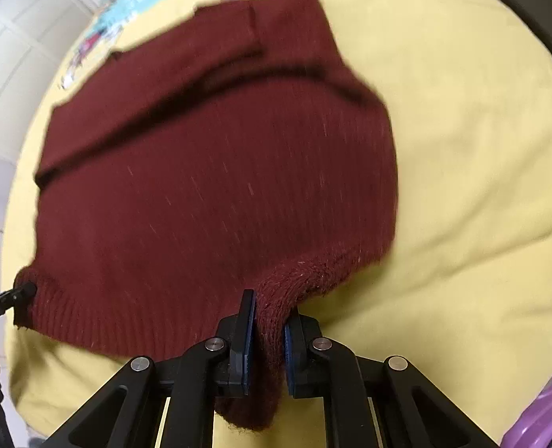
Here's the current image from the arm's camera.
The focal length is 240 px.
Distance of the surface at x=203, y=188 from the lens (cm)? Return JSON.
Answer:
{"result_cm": 16.0}
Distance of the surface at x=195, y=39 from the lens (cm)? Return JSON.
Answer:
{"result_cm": 21.1}
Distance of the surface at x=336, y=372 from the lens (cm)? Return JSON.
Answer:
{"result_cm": 6.0}
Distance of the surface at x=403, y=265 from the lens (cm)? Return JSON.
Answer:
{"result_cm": 13.4}
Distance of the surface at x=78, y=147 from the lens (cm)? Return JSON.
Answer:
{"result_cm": 23.3}
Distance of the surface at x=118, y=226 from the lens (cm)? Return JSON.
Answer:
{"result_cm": 17.8}
